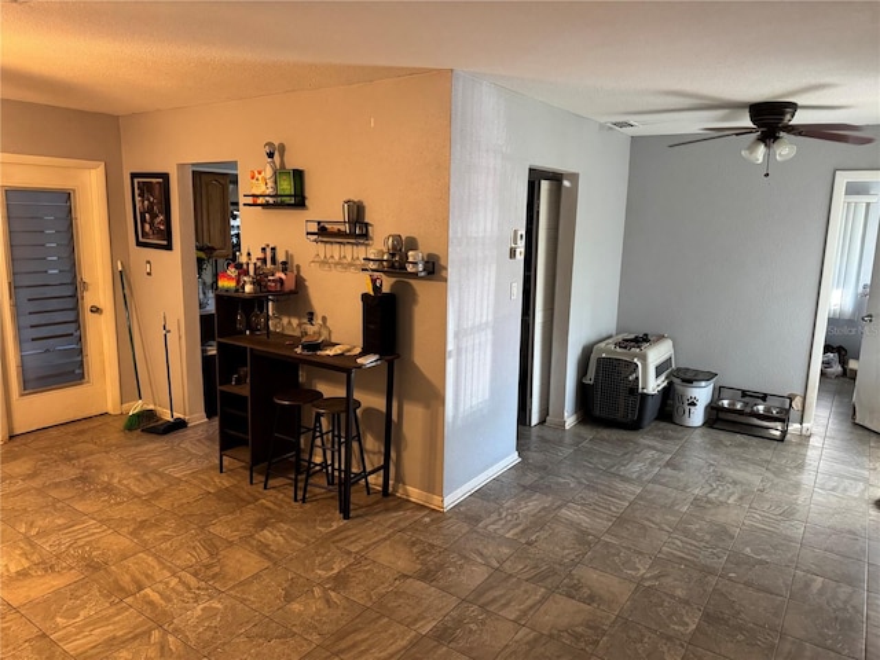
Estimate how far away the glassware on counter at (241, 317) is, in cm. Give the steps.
Edges: (241, 304), (241, 333)
Actual size ~ 19.5 cm
Size in the image = 333 - 304 = 29 px
Focal length ~ 600 px
Distance = focal length * actual size / size in the image = 600 * 19.5 / 29 = 403.4 cm
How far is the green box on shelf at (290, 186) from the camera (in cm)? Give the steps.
Edges: (290, 168), (290, 205)
Actual size ~ 22.8 cm
Size in the image = 205 - 168 = 37 px
Distance = focal length * actual size / size in the image = 600 * 22.8 / 37 = 369.7 cm
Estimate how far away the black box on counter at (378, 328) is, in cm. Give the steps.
Edges: (381, 292), (381, 356)
Actual size ~ 36.0 cm
Size in the image = 356 - 292 = 64 px
Distance = focal length * actual size / size in the image = 600 * 36.0 / 64 = 337.5 cm
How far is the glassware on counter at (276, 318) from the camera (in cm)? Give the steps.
Edges: (274, 300), (275, 332)
Actual size ~ 22.1 cm
Size in the image = sqrt((275 - 274)**2 + (332 - 300)**2) = 32 px
Distance = focal length * actual size / size in the image = 600 * 22.1 / 32 = 414.4 cm
